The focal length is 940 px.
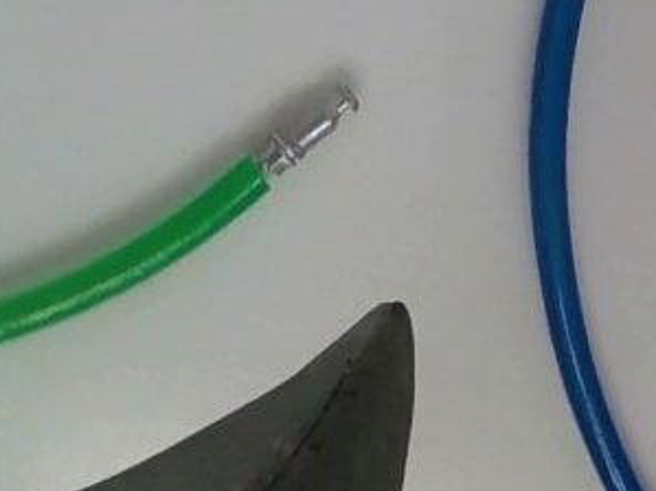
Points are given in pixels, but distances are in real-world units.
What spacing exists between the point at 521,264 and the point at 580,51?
0.071 m

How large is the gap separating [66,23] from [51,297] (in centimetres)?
7.5

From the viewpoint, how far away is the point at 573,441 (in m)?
0.313

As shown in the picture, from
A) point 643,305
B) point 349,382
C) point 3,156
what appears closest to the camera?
point 349,382

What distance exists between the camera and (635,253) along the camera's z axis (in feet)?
0.992

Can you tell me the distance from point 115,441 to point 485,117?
14.6 cm

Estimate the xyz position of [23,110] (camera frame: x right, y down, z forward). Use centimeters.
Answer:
(-8.0, -3.7, 28.3)

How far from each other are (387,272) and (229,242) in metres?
0.047

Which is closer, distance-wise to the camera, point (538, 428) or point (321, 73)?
point (321, 73)

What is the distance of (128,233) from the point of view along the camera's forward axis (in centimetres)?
29.1

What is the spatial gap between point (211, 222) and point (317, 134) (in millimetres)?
38

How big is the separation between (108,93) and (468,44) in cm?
10.3

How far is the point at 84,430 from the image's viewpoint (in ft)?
0.986

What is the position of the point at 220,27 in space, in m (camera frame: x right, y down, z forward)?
(-0.029, -0.062, 0.282)

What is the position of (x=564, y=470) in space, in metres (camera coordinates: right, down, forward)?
(0.080, 0.077, 0.314)

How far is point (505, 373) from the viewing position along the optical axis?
307mm

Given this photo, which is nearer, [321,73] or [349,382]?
[349,382]

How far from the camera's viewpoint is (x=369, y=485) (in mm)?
113

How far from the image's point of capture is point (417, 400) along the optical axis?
0.306m

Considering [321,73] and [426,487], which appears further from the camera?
[426,487]

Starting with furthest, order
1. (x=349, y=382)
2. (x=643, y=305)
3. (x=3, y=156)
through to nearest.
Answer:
(x=643, y=305) > (x=3, y=156) > (x=349, y=382)

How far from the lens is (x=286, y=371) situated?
30.1 centimetres

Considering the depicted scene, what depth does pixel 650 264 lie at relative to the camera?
0.304m
